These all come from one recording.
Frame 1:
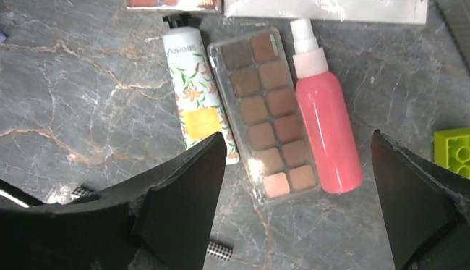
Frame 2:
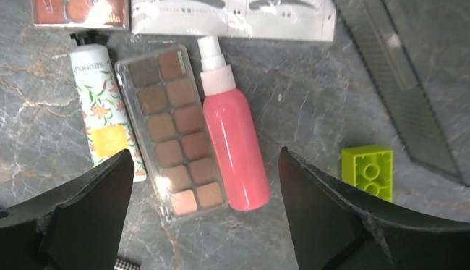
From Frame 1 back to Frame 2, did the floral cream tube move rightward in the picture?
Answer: no
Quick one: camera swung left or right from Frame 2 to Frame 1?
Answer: left
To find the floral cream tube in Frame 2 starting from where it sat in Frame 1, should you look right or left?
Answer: left
